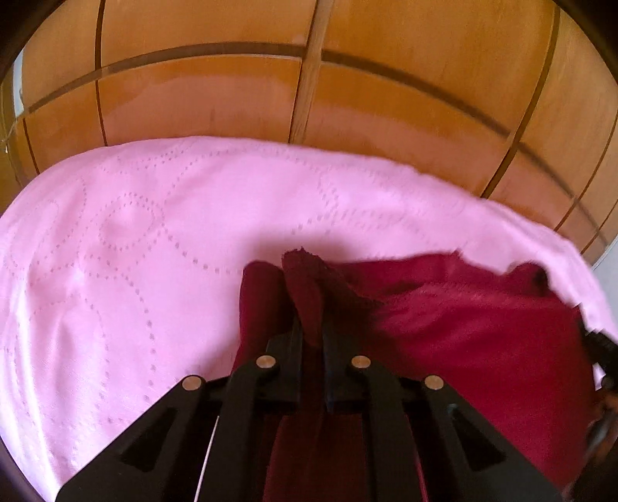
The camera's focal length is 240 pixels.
(1) Give the depth of the glossy wooden panelled wall located at [309, 77] relative to the camera. Answer in a sentence.
Solution: The distance between the lens and the glossy wooden panelled wall located at [309, 77] is 253 millimeters.
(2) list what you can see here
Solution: Dark red cloth, a pink stitched cover, glossy wooden panels, black gripper fingers with brass-coloured screws, and a partly visible dark object at the right edge.
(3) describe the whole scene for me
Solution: A black gripper is reaching in from the bottom and seems to be pinching a fold of dark red cloth. The cloth lies on a pink cover with stitched dotted patterns, and glossy wooden panels run behind it. Part of another dark object shows at the right edge, and the view looks curved by a wide lens.
(4) Is it the case that the spot at pixel [124, 367] is closer to the camera than the dark red garment located at [483, 340]? Reply YES or NO.
Solution: YES
(5) Looking at this photo, what's the depth of the spot at pixel [446, 338]? Answer in a sentence.
Solution: The photo places the spot at pixel [446, 338] at a depth of 132 millimeters.
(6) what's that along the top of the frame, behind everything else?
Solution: It's a shiny orange-brown wooden surface split into panels by darker strips.
